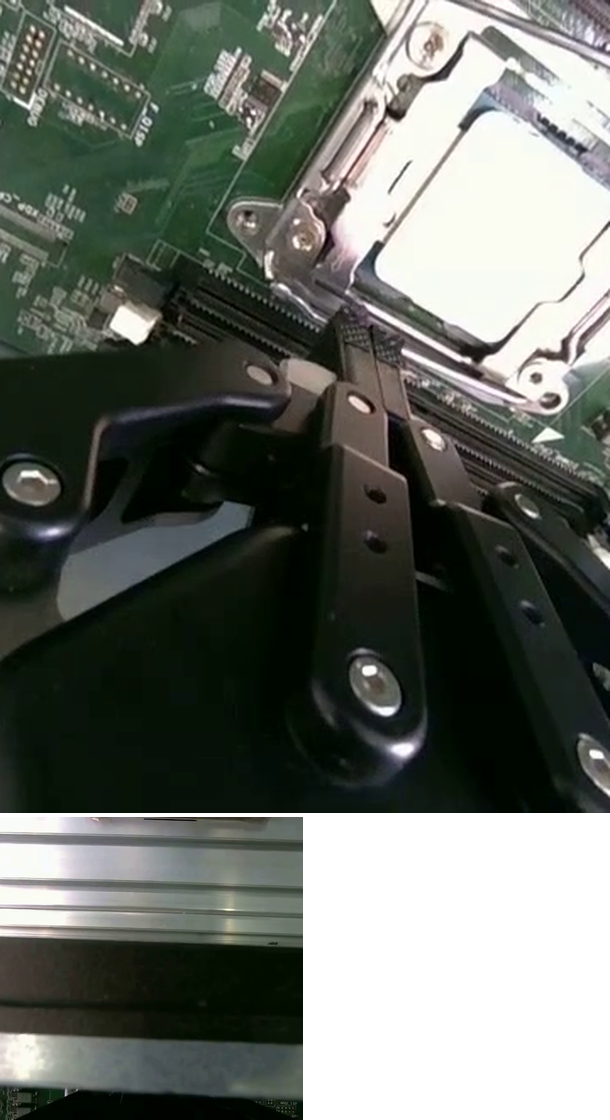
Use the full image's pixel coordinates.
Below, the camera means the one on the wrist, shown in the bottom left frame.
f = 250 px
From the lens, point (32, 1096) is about seventeen centimetres away.
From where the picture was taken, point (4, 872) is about twenty centimetres away.
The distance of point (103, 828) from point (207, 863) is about nine centimetres.
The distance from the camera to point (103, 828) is twenty-one centimetres.
